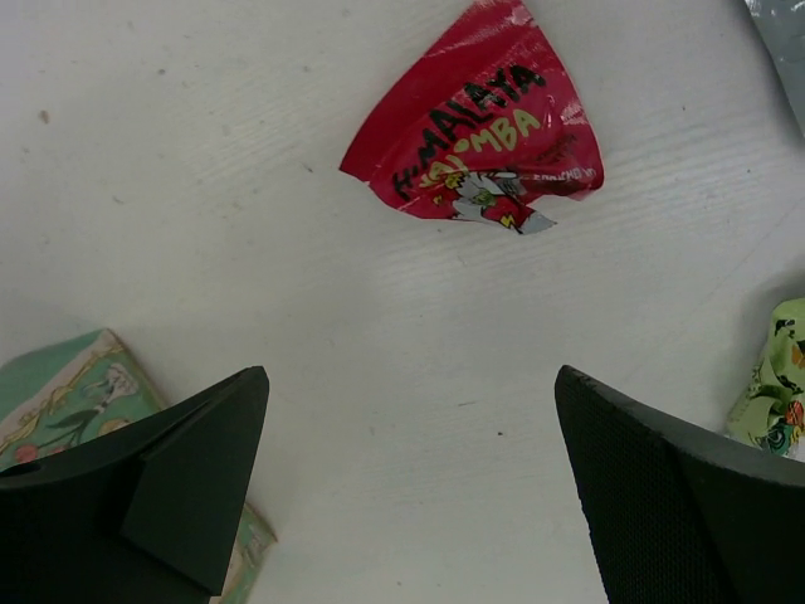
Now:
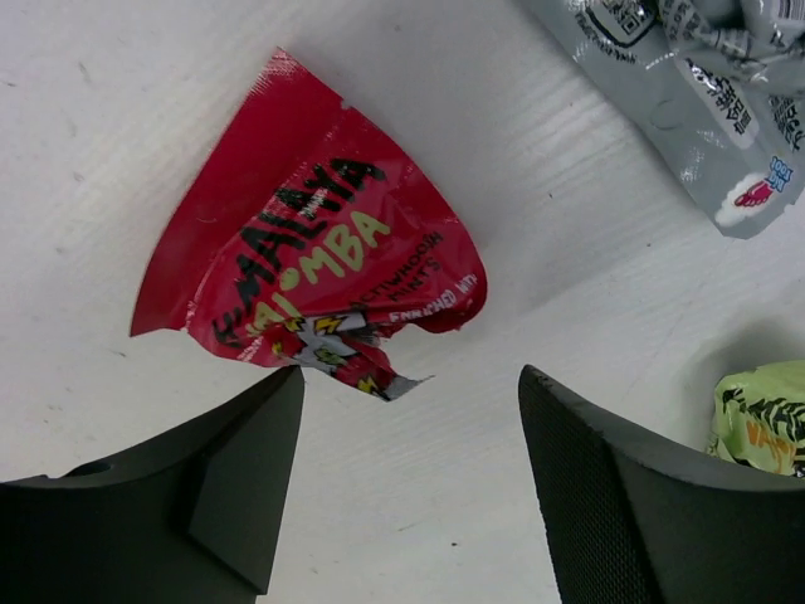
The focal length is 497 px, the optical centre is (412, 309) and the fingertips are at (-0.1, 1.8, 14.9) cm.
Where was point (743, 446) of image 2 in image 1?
[786, 363]
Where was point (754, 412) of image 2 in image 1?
[799, 344]
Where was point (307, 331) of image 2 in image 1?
[470, 180]
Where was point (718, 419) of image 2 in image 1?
[768, 344]
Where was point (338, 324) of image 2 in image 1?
[496, 173]
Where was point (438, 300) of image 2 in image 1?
[570, 171]
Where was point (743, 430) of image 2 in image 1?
[788, 352]
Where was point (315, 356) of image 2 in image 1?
[468, 202]
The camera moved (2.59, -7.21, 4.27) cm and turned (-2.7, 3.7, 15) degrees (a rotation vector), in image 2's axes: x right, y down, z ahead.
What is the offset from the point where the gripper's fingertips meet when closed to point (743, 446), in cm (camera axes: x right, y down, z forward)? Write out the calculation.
Same point in image 1: (786, 363)
Lens distortion: small
Without the rotation = (786, 363) rotated by (2.7, -3.7, -15) degrees = (737, 248)
Shift in y = 248 - 446 = -198 px
Pixels from centre = 248 - 309 = -61 px
Depth = (focal length * move down - pixels from centre * move ahead) / shift = (497 * (-7.21) - (-61) * 4.27) / (-198) = (-3583.37 - (-260.47)) / (-198) = -3322.9 / (-198) = 16.8 cm
Right of the camera: about 11.4 cm
Down from the camera: about 4.7 cm
From the fingertips = (right, down, depth) - fingertips = (11.4, 4.7, 16.8) - (-0.1, 1.8, 14.9) = (11.5, 2.9, 1.9) cm
Would closing now pinch that exact spot? no
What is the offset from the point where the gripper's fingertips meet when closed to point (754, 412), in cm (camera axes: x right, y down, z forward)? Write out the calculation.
Same point in image 1: (799, 344)
Lens distortion: small
Without the rotation = (799, 344) rotated by (2.7, -3.7, -15) degrees = (744, 227)
Shift in y = 227 - 412 = -185 px
Pixels from centre = 227 - 309 = -82 px
Depth = (focal length * move down - pixels from centre * move ahead) / shift = (497 * (-7.21) - (-82) * 4.27) / (-185) = (-3583.37 - (-350.14)) / (-185) = -3233.23 / (-185) = 17.5 cm
Right of the camera: about 12.2 cm
Down from the camera: about 3.7 cm
From the fingertips = (right, down, depth) - fingertips = (12.2, 3.7, 17.5) - (-0.1, 1.8, 14.9) = (12.3, 1.9, 2.6) cm
Would closing now pinch that exact spot? no
